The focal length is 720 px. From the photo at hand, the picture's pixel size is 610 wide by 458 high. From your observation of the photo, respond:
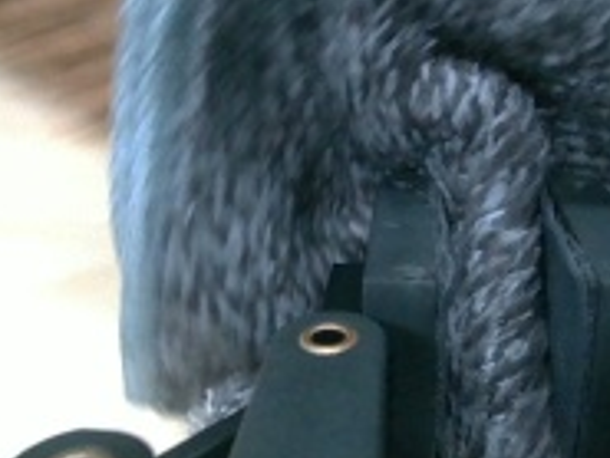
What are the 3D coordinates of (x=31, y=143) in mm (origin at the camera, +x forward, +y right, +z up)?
(204, -72, 23)

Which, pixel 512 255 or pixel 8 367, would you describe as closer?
pixel 512 255

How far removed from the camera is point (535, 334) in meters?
0.086

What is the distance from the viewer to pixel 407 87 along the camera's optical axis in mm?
87

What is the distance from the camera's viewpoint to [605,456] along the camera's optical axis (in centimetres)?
7.6

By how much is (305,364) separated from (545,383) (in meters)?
0.035

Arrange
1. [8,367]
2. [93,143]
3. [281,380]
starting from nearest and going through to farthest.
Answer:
[281,380]
[8,367]
[93,143]

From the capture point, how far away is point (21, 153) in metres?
0.202

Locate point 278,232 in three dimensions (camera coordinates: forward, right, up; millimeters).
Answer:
(94, -3, 0)

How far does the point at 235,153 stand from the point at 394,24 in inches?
0.97

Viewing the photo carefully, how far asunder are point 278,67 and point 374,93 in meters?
0.012

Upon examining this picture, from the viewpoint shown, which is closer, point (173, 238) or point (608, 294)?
point (608, 294)

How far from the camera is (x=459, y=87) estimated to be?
0.085 meters

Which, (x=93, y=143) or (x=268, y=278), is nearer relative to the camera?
(x=268, y=278)

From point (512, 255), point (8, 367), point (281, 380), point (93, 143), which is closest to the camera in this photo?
point (281, 380)

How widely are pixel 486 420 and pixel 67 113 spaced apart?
15.8cm

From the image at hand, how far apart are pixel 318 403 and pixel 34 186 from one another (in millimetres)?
154

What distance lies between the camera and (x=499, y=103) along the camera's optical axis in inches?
3.34

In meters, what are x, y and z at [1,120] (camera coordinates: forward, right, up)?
(0.208, -0.081, 0.030)

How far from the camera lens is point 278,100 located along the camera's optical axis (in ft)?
0.289

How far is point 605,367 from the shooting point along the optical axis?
0.073m

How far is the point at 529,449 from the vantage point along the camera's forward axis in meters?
0.085
